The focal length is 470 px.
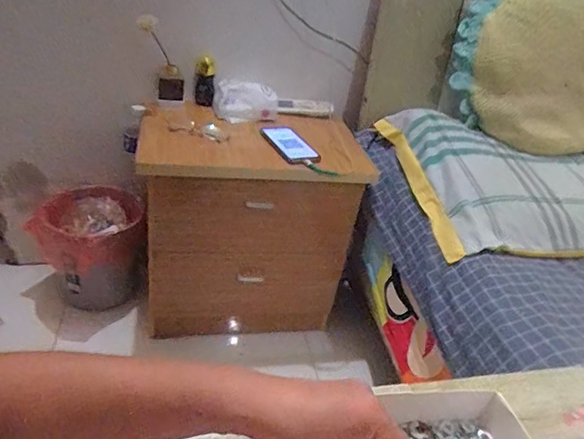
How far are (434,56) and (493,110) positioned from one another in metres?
0.198

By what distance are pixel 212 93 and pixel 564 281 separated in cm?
78.1

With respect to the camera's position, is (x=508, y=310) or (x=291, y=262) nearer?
(x=508, y=310)

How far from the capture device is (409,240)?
84.9cm

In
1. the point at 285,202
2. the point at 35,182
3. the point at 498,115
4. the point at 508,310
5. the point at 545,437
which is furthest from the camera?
the point at 35,182

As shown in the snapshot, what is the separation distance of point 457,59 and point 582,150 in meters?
0.343

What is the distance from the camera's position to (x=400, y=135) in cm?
100.0

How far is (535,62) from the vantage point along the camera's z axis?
1033 mm

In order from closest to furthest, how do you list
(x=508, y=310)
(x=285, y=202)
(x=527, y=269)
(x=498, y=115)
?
(x=508, y=310) → (x=527, y=269) → (x=285, y=202) → (x=498, y=115)

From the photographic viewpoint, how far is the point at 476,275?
2.458ft

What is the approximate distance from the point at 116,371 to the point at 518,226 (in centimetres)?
73.4

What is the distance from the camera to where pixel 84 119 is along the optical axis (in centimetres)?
122.8

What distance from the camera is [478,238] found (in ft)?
2.609

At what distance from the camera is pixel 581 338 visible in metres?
0.655

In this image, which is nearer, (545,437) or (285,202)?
(545,437)

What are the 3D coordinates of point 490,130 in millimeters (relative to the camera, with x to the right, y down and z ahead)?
(432, -193, 1019)

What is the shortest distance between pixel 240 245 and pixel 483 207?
464 millimetres

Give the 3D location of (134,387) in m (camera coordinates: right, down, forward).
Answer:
(-0.099, 0.106, 0.297)

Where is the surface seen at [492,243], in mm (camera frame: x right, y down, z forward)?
(341, 41, 794)

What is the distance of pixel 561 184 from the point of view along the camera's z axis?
93.7 centimetres

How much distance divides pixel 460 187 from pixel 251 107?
463mm

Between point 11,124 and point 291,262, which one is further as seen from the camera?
point 11,124

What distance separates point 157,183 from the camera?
830 mm
